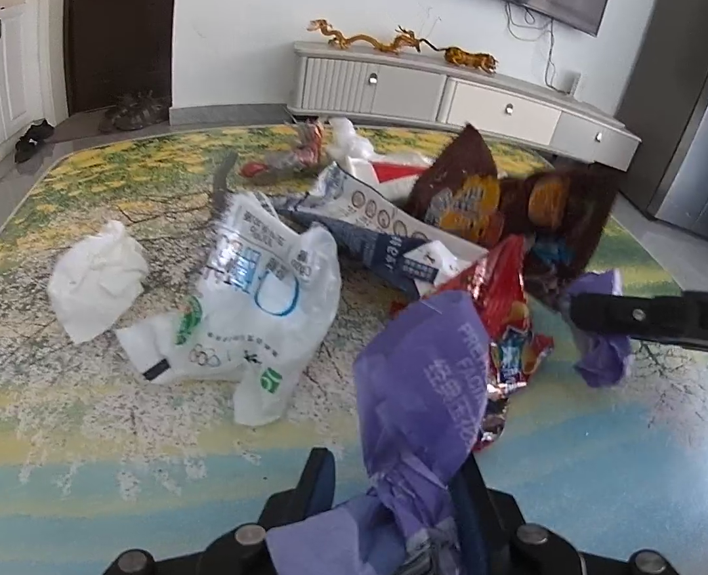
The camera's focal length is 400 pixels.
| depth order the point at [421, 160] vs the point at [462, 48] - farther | the point at [462, 48] |
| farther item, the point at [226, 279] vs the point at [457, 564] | the point at [226, 279] |
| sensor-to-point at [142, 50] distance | 192.9 cm |
